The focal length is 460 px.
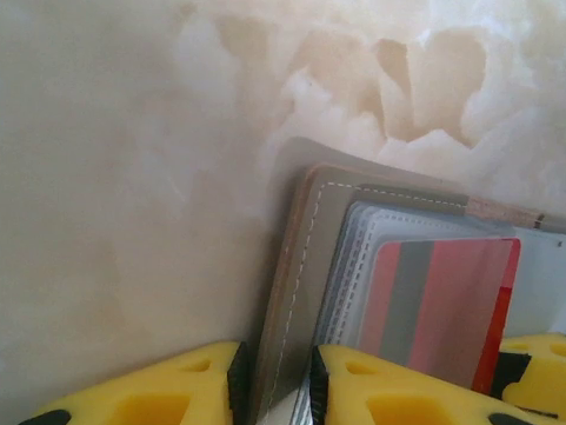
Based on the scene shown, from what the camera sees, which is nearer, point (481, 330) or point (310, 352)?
point (310, 352)

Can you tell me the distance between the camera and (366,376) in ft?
0.250

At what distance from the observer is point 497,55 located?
0.117 meters

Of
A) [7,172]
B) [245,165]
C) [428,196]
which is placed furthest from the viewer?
[428,196]

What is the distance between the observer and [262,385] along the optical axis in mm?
93

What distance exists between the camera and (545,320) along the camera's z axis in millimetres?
159

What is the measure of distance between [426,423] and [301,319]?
0.030 meters

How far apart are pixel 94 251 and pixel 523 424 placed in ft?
0.214

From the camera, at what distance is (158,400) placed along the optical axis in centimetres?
7.1

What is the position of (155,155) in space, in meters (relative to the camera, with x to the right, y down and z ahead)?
(-0.020, -0.009, 0.072)

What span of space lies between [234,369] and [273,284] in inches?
0.68

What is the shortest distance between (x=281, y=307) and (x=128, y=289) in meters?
0.029

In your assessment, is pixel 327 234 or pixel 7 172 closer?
pixel 7 172

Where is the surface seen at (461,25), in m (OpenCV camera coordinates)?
(0.041, -0.043, 0.106)

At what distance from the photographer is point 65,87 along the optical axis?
0.200ft

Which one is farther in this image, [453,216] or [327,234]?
[453,216]

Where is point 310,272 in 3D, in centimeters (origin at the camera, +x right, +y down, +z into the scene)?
(0.5, 1.2, 9.1)

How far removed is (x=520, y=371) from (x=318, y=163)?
3.45 inches

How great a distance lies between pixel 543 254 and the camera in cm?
14.4

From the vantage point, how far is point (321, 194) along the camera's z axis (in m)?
0.088

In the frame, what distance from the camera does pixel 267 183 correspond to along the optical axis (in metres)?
0.086

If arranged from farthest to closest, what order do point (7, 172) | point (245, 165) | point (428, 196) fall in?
point (428, 196) > point (245, 165) > point (7, 172)

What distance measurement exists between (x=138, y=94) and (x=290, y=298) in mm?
46
